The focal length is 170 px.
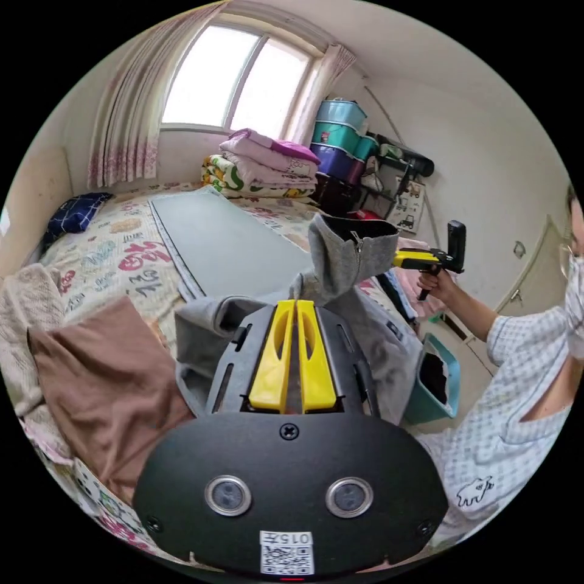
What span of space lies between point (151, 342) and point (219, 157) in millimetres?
1700

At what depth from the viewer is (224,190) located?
124.5 centimetres

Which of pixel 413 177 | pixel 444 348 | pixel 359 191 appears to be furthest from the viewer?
pixel 359 191

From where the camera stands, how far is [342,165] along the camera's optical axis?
6.228 feet

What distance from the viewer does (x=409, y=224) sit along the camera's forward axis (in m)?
2.19

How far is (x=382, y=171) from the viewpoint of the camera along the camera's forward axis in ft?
6.64

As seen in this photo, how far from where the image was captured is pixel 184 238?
0.67m

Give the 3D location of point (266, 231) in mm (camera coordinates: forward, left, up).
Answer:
(929, 154, 379)

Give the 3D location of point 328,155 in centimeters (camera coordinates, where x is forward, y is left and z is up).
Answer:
(179.4, -47.2, 190.8)

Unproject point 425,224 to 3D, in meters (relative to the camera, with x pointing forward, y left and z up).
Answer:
(2.074, -2.080, 1.151)

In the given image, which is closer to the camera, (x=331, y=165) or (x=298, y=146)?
(x=298, y=146)

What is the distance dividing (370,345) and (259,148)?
5.307 feet

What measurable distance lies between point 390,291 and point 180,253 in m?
1.03

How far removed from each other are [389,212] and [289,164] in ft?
5.20

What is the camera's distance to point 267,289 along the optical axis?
0.58 meters

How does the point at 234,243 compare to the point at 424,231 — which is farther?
the point at 424,231

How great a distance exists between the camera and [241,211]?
1080 millimetres

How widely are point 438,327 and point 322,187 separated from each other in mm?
2630

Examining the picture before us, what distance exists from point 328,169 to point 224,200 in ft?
5.07

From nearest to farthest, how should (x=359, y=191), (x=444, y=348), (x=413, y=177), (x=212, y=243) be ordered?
(x=212, y=243), (x=444, y=348), (x=413, y=177), (x=359, y=191)

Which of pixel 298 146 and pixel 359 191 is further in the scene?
pixel 359 191

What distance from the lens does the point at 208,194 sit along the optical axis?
122.3cm

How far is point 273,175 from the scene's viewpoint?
132.5cm
